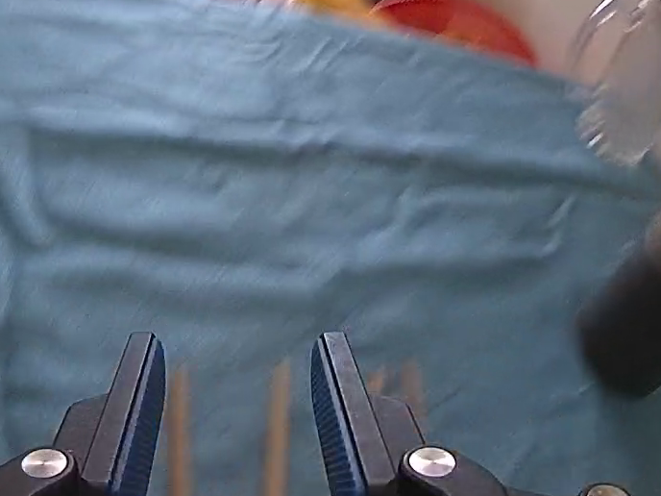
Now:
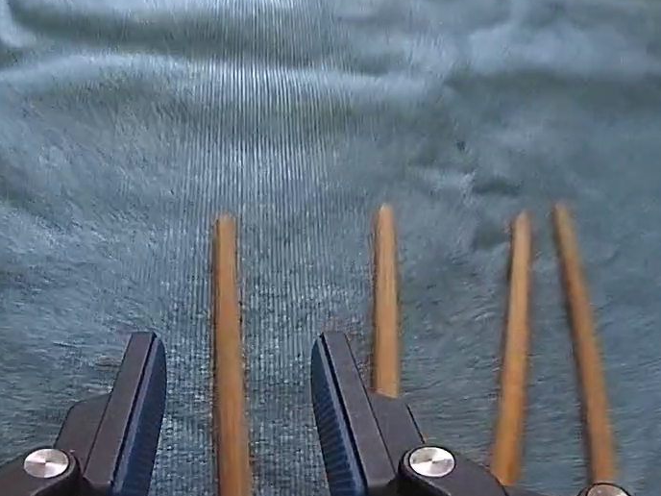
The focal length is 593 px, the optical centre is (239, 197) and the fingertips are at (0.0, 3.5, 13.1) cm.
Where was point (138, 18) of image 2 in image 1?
[128, 226]
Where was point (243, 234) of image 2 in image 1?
[192, 379]
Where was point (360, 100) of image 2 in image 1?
[272, 292]
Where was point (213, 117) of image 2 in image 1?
[176, 301]
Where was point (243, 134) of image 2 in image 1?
[194, 312]
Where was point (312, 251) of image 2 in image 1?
[233, 392]
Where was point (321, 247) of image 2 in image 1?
[238, 390]
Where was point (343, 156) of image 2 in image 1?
[258, 329]
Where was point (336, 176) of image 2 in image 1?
[252, 343]
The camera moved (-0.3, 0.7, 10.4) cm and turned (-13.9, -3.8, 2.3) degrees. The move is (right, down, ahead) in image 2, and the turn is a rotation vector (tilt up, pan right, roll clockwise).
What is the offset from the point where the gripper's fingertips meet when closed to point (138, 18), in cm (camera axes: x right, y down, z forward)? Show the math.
Match in image 1: (128, 226)
Lens distortion: too large to triangulate
Depth ≈ 20.6 cm
Right of the camera ≈ -3.7 cm
Down from the camera ≈ -6.5 cm
From the fingertips = (right, down, depth) - fingertips = (-3.7, -6.5, 20.6) - (0.0, 3.5, 13.1) = (-3.7, -10.0, 7.5) cm
Between the fingers? no
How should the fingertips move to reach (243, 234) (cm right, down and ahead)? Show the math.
Match in image 1: (192, 379)
Lens distortion: small
With the camera's turn undone = (192, 379) rotated by (13.9, 3.8, -2.3) degrees = (237, 230)
Disparity in x = 237 - 243 = -6 px, too small to triangulate
Depth ≈ 16.6 cm
Right of the camera = (x - centre x) * depth / focal length = (243 - 239) * 16.6 / 593 = 0.1 cm
Down from the camera = (y - centre y) * depth / focal length = (234 - 197) * 16.6 / 593 = 1.0 cm
From the fingertips = (right, down, depth) - fingertips = (0.1, 1.0, 16.6) - (0.0, 3.5, 13.1) = (0.1, -2.5, 3.5) cm
Between the fingers? no
